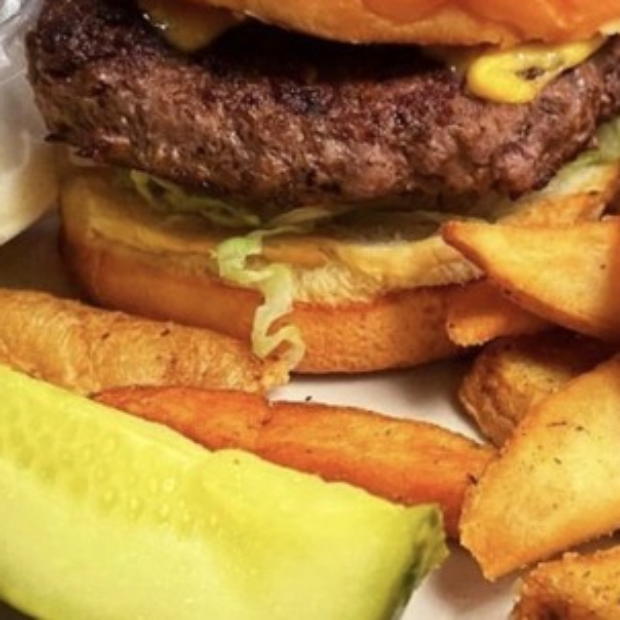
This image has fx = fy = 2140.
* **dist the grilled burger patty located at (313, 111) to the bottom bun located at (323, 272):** 3.4 centimetres.
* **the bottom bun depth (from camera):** 40.7 centimetres.
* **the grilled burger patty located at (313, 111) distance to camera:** 39.2 centimetres.
